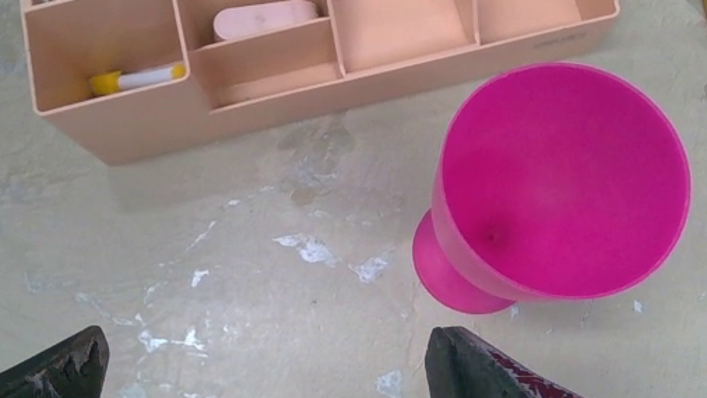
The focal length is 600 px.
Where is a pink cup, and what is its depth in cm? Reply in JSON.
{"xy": [555, 218], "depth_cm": 27.8}
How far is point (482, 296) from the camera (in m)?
0.35
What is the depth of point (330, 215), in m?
0.38
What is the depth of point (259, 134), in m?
0.39
